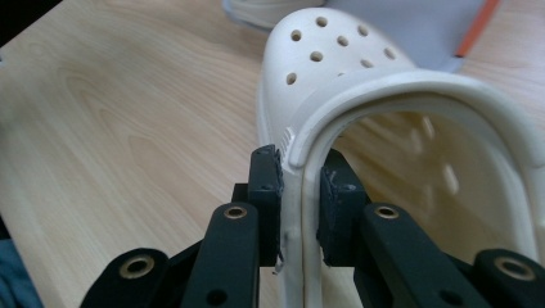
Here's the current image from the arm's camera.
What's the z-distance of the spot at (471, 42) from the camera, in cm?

19.5 cm.

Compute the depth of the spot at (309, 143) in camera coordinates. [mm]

85 mm.

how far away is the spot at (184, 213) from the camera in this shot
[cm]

20.9 cm.

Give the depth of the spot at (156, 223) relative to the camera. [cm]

21.1 cm.

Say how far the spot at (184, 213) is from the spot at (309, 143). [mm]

154 mm.

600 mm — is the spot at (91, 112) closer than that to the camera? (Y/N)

Y.

